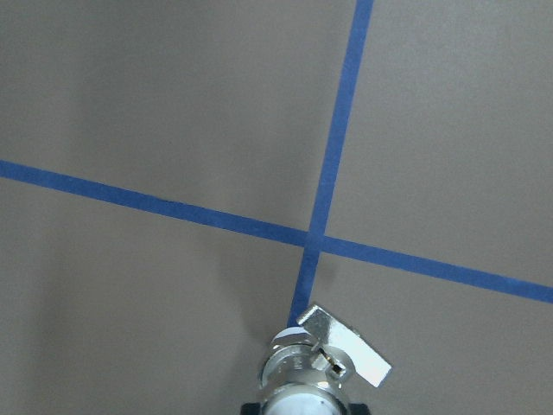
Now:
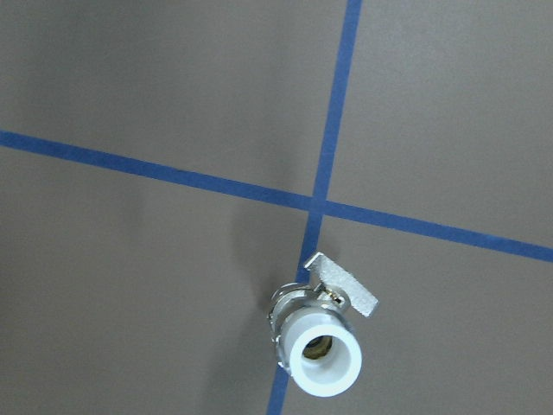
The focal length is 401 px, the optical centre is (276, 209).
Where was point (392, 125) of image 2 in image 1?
[401, 153]
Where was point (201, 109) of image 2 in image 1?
[188, 133]
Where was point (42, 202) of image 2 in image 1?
[18, 232]
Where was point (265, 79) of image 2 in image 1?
[259, 101]
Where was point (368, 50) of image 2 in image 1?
[375, 68]
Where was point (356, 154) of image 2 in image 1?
[359, 184]
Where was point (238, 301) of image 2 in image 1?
[224, 344]
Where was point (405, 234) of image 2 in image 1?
[414, 275]
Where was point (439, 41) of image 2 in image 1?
[458, 58]
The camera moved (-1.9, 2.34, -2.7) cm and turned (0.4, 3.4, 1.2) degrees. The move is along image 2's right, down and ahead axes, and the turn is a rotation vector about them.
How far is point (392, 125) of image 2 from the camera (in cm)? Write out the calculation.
Same point in image 1: (401, 153)
Lens distortion: small
Without the rotation = (401, 153) rotated by (-0.4, -3.4, -1.2) degrees = (374, 154)
Disparity in y = 154 − 125 = 29 px
Pixels from centre = 154 − 209 = -55 px
Depth = (focal length × move down − pixels from centre × move ahead) / disparity = (401 × 2.34 − (-55) × (-2.7)) / 29 = (938.34 − 148.5) / 29 = 789.84 / 29 = 27.2 cm
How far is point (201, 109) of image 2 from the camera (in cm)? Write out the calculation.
Same point in image 1: (188, 133)
Lens distortion: small
Without the rotation = (188, 133) rotated by (-0.4, -3.4, -1.2) degrees = (161, 137)
Disparity in x = 161 − 201 = -40 px
Pixels from centre = 161 − 276 = -115 px
Depth = (focal length × move right − pixels from centre × move ahead) / disparity = (401 × (-1.9) − (-115) × (-2.7)) / (-40) = (-761.9 − 310.5) / (-40) = -1072.4 / (-40) = 26.8 cm
